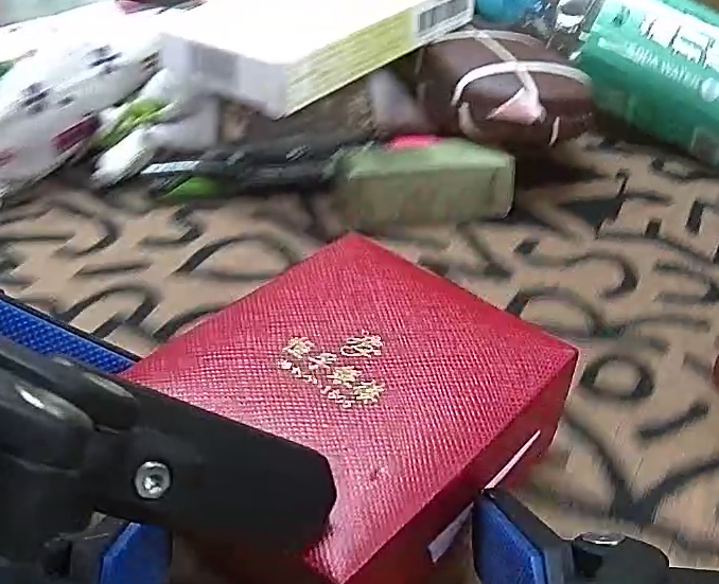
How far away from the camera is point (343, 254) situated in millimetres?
173

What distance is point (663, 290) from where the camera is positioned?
0.260 meters

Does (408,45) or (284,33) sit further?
(408,45)

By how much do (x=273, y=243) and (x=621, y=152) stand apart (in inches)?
6.21

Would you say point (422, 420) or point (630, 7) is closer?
point (422, 420)

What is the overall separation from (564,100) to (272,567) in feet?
0.700

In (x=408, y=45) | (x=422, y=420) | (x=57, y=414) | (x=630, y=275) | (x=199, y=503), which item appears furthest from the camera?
(x=408, y=45)

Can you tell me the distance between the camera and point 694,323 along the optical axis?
0.799 ft

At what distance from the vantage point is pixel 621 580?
8.7 cm

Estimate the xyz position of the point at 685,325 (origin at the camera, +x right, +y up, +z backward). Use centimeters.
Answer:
(10.6, -1.1, -24.3)

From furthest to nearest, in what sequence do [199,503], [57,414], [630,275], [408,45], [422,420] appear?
[408,45] > [630,275] > [422,420] > [199,503] > [57,414]

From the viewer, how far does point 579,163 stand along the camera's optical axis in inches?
12.61

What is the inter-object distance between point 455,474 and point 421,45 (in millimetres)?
223

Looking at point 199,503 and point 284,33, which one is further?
point 284,33

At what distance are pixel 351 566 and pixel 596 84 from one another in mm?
272

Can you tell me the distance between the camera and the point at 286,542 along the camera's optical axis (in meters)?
0.117

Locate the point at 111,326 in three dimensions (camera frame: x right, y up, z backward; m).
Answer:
(-0.075, -0.010, -0.232)

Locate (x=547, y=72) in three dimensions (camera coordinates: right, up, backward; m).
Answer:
(0.072, 0.084, -0.291)

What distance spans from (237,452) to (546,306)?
16.1 cm

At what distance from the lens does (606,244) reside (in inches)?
11.09

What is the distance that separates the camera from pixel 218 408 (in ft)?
0.449

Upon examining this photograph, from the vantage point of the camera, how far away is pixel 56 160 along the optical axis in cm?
29.9

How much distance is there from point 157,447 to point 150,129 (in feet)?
0.736
